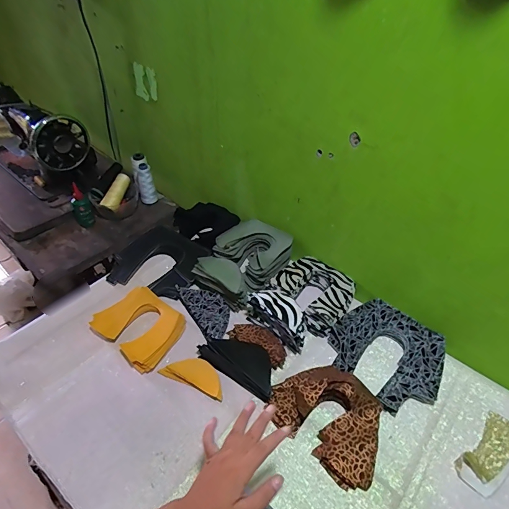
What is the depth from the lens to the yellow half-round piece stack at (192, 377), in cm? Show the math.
Edges: (158, 370), (222, 399)
Actual size across the view ≈ 12.4 cm
Size in pixels = √((222 − 158)² + (399 − 370)²) = 70 px
Focal length ≈ 360 px
Depth = focal length × actual size / size in pixels = 360 × 12.4 / 70 = 63.8 cm
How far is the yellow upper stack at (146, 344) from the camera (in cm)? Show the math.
Edges: (93, 314), (155, 368)
Actual size across the view ≈ 15.7 cm
Size in pixels = √((155 − 93)² + (368 − 314)²) = 82 px
Depth = focal length × actual size / size in pixels = 360 × 15.7 / 82 = 68.9 cm
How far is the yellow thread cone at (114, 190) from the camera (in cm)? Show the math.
Edges: (128, 176), (107, 209)
Actual size across the view ≈ 10.3 cm
Size in pixels = √((128 − 107)² + (209 − 176)²) = 39 px
Depth = focal length × actual size / size in pixels = 360 × 10.3 / 39 = 95.1 cm
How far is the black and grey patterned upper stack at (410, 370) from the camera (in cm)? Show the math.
Edges: (341, 317), (436, 399)
Actual size across the view ≈ 23.2 cm
Size in pixels = √((436 − 341)² + (399 − 317)²) = 125 px
Depth = focal length × actual size / size in pixels = 360 × 23.2 / 125 = 66.8 cm
